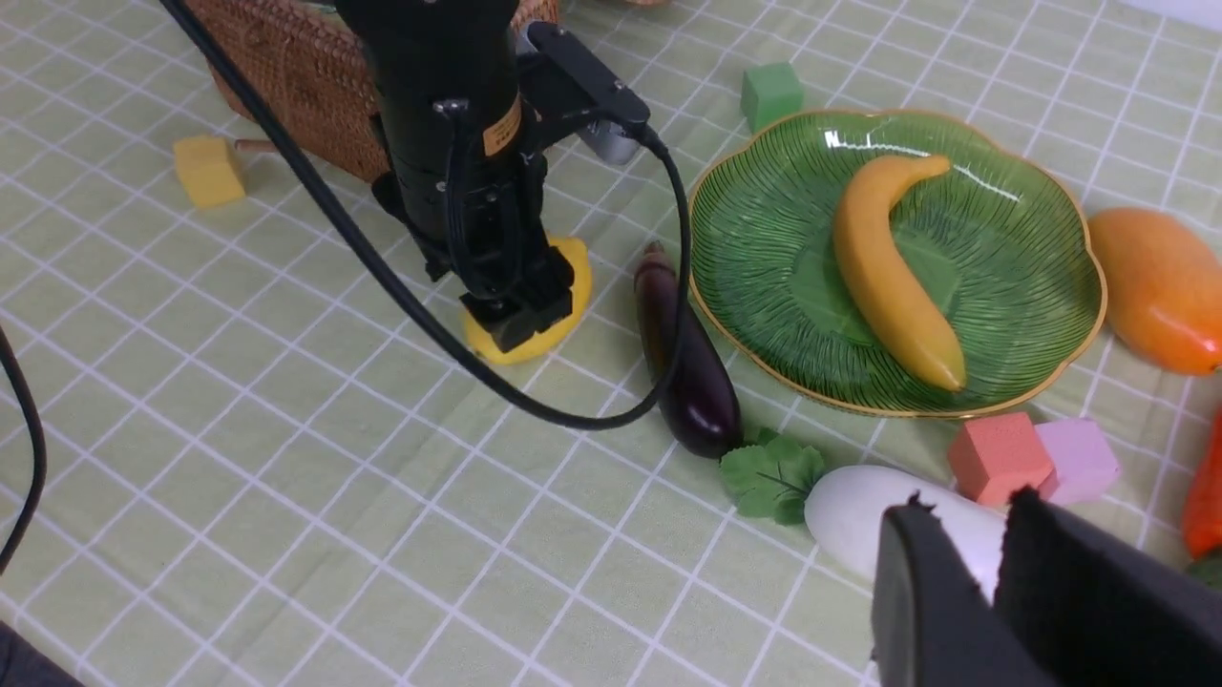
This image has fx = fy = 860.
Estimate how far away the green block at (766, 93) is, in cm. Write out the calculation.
Real size: about 4.5 cm
Edge pixels: (741, 106), (797, 78)
Apparent size = sqrt((797 - 741)^2 + (106 - 78)^2) = 63 px
Depth = focal length * real size / apparent size = 860 * 4.5 / 63 = 61.4 cm
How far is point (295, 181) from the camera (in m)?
0.629
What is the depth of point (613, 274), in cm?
57.1
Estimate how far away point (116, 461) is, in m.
0.503
